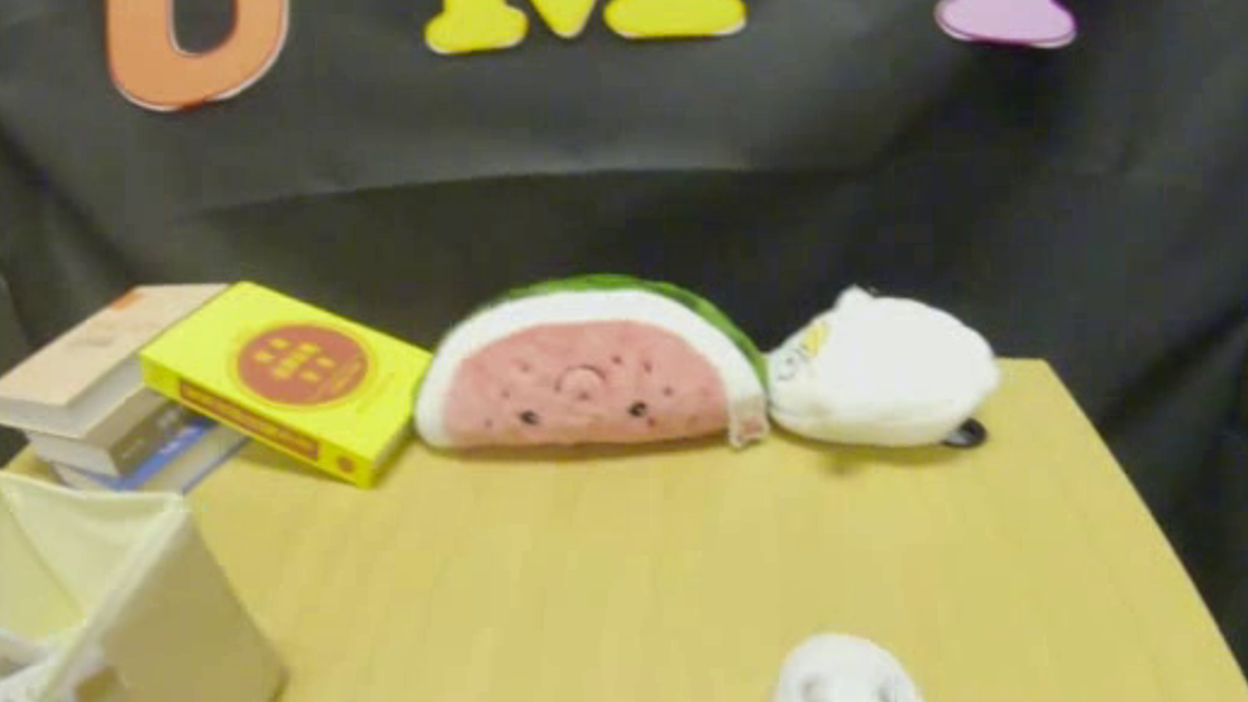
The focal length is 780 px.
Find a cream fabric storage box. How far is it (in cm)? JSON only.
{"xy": [80, 568], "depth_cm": 39.0}
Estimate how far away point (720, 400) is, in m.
0.634
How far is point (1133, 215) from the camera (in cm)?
80.3
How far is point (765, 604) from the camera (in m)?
0.495
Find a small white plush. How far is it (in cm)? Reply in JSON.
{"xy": [883, 371], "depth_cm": 59.8}
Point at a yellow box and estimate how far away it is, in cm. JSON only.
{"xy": [272, 364], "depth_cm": 63.9}
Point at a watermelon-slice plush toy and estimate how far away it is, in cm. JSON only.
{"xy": [604, 359], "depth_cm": 61.0}
